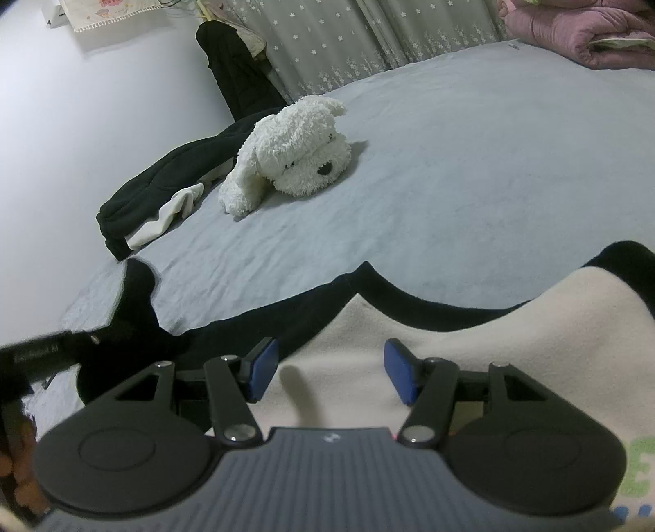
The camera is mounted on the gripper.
point column 518, row 103 camera range (millimeters): 328
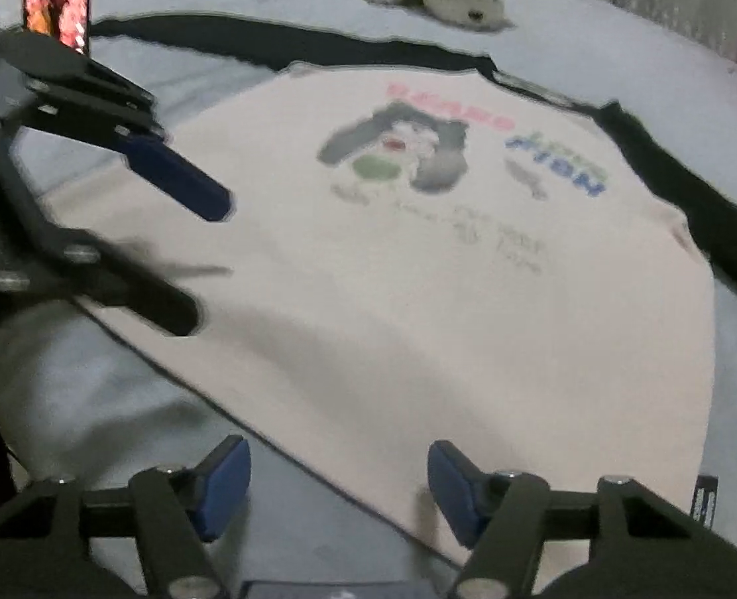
point column 83, row 254 camera range (millimeters): 130
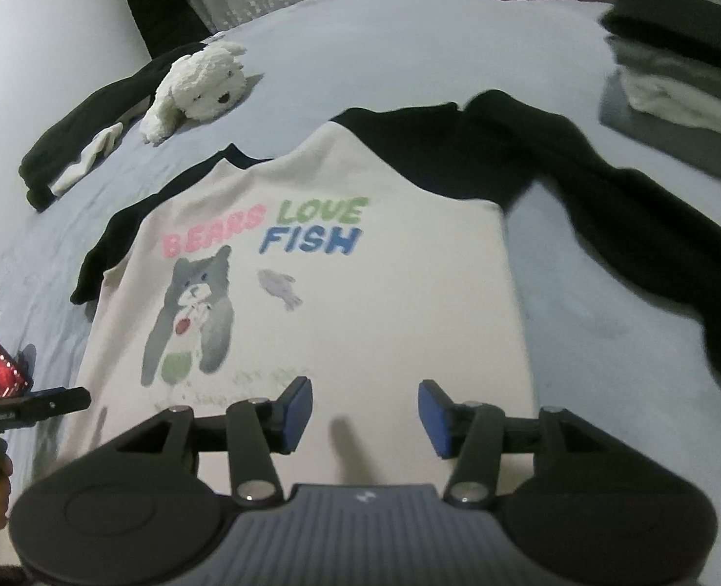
point column 233, row 168 camera range (millimeters): 334
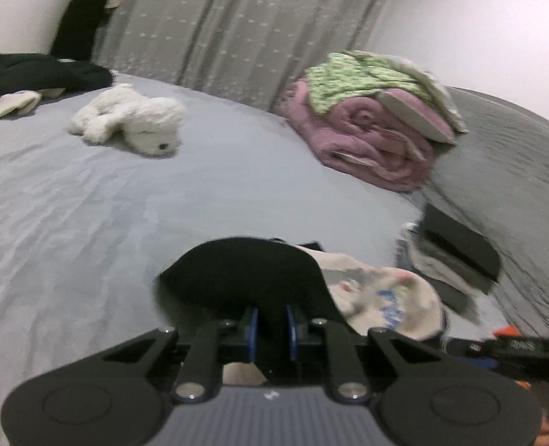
point column 109, row 123 camera range (millimeters): 459
